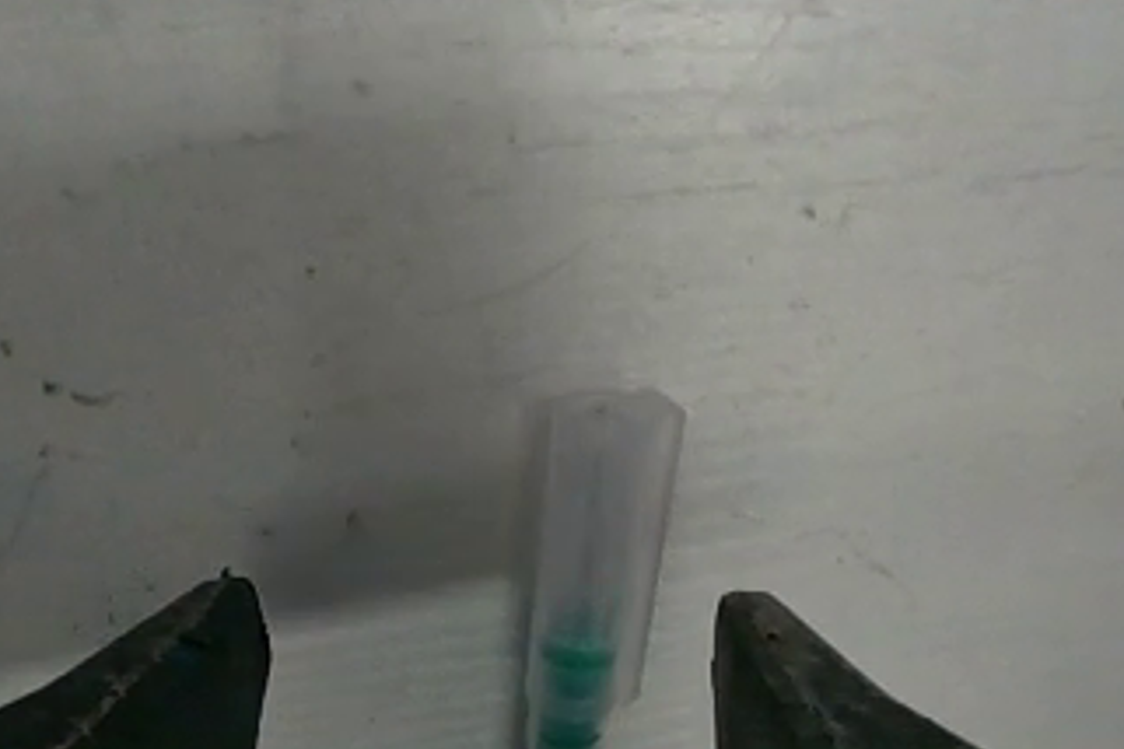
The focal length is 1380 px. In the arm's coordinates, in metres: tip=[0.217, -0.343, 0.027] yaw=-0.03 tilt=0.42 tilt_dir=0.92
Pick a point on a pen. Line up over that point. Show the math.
Pen: pixel (614, 442)
Going straight down, the gripper lands at: (457, 554)
Gap right in the image: about 0.019 m
Gap up in the image: about 0.014 m
Image right, in the arm's axes = (cos(yaw), sin(yaw)) = (cos(-0.03), sin(-0.03)) = (1.000, -0.030)
Image up, in the arm's axes = (-sin(yaw), cos(yaw)) = (0.030, 1.000)
Move = gap right * image right + gap up * image up = 0.019 * (1.000, -0.030) + 0.014 * (0.030, 1.000) = (0.019, 0.013) m
Goal = tip + move = (0.217, -0.343) + (0.019, 0.013) = (0.236, -0.330) m
Length of the move = sqrt(0.019^2 + 0.013^2) = 0.023 m
Already lined up (within 0.02 m)? 0.023 >= 0.02, so no
